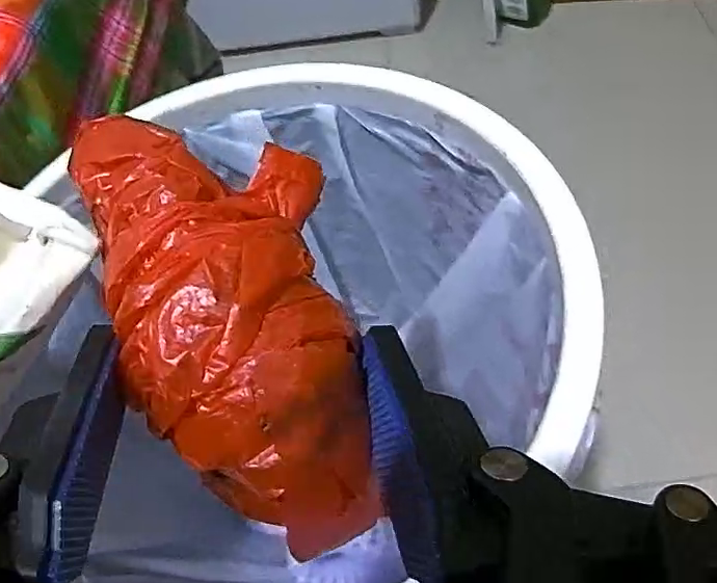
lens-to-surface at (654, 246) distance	74.2 centimeters
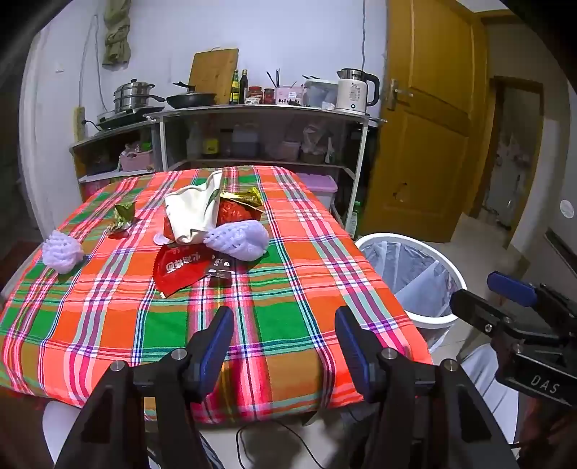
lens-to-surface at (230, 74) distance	99.8 centimeters
